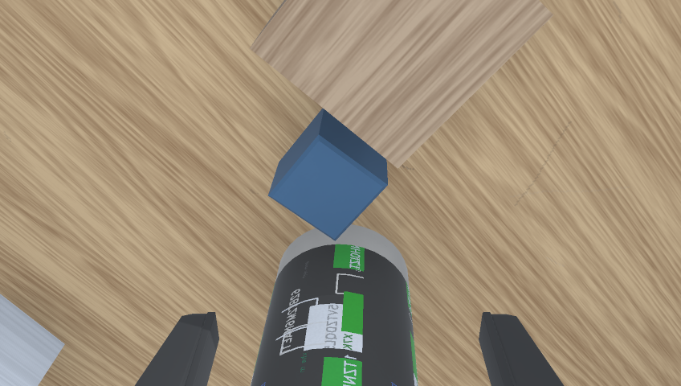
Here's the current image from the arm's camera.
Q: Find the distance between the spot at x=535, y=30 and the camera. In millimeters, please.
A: 153
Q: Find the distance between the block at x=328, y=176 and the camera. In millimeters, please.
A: 193
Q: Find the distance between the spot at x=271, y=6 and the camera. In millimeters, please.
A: 196
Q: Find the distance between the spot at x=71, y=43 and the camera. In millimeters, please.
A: 205
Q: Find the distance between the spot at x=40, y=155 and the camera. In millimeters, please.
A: 227
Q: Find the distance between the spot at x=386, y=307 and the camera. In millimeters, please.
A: 199
